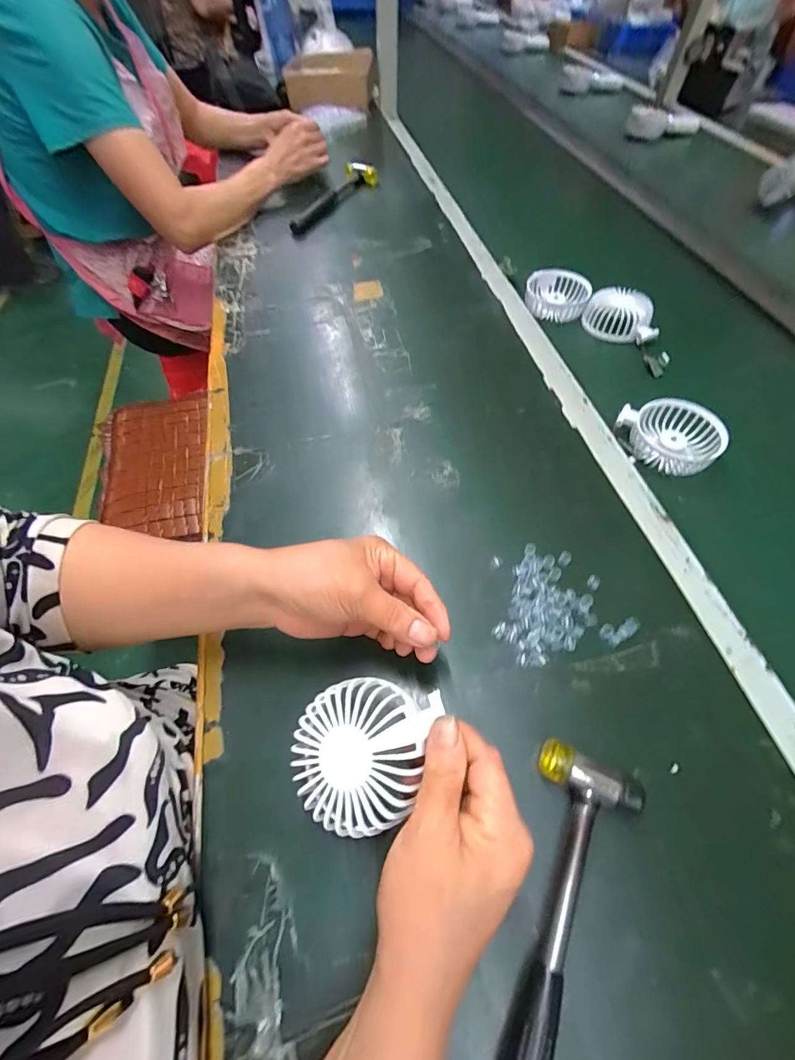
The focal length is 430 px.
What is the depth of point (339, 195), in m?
0.774
